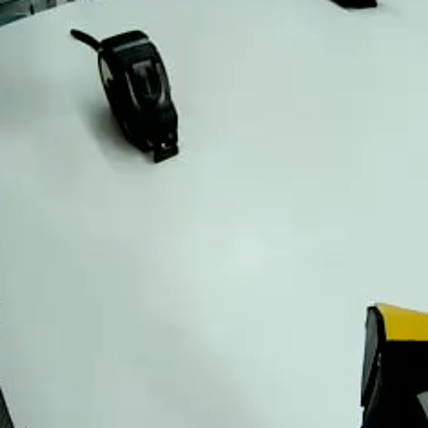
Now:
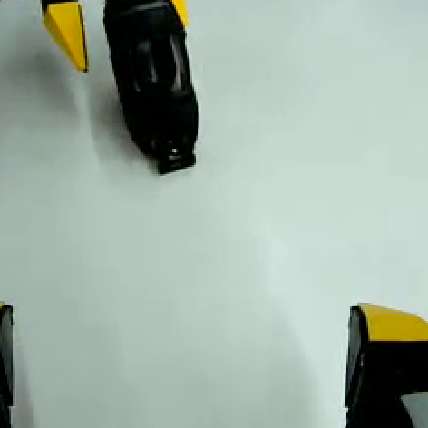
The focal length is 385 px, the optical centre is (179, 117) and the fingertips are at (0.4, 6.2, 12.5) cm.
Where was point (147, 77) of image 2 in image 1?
[145, 94]
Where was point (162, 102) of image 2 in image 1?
[151, 111]
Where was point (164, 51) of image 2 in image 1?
[152, 74]
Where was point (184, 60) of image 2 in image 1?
[165, 80]
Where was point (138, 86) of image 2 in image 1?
[137, 101]
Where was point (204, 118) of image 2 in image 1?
[179, 121]
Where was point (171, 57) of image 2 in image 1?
[157, 78]
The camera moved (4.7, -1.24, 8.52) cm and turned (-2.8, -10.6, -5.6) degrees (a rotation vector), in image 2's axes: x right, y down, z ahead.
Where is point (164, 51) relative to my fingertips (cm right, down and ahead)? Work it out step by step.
Same point in image 1: (152, 74)
Lens distortion: small
With the camera's turn undone = (152, 74) rotated by (2.8, 10.6, 5.6) degrees = (229, 56)
Disparity in x = 229 - 164 = 65 px
Pixels from centre = 229 - 179 = 50 px
Depth = (focal length × move right - pixels from centre × move ahead) / disparity = (385 × 4.7 - 50 × 8.52) / 65 = (1809.5 - 426) / 65 = 1383.5 / 65 = 21.3 cm
Right of the camera = (x - centre x) × depth / focal length = (164 - 179) × 21.3 / 385 = -0.8 cm
Down from the camera = (y - centre y) × depth / focal length = (51 - 117) × 21.3 / 385 = -3.7 cm
From the fingertips = (right, down, depth) - fingertips = (-0.8, -3.7, 21.3) - (0.4, 6.2, 12.5) = (-1.2, -9.9, 8.8) cm
Would the fingertips close on that exact spot? no
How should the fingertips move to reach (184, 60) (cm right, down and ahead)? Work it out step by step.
Same point in image 1: (165, 80)
Lens distortion: small
With the camera's turn undone = (165, 80) rotated by (2.8, 10.6, 5.6) degrees = (241, 63)
Disparity in x = 241 - 184 = 57 px
Pixels from centre = 241 - 179 = 62 px
Depth = (focal length × move right - pixels from centre × move ahead) / disparity = (385 × 4.7 - 62 × 8.52) / 57 = (1809.5 - 528.24) / 57 = 1281.26 / 57 = 22.5 cm
Right of the camera = (x - centre x) × depth / focal length = (184 - 179) × 22.5 / 385 = 0.3 cm
Down from the camera = (y - centre y) × depth / focal length = (60 - 117) × 22.5 / 385 = -3.3 cm
From the fingertips = (right, down, depth) - fingertips = (0.3, -3.3, 22.5) - (0.4, 6.2, 12.5) = (-0.1, -9.5, 10.0) cm
Would the fingertips close on that exact spot? no
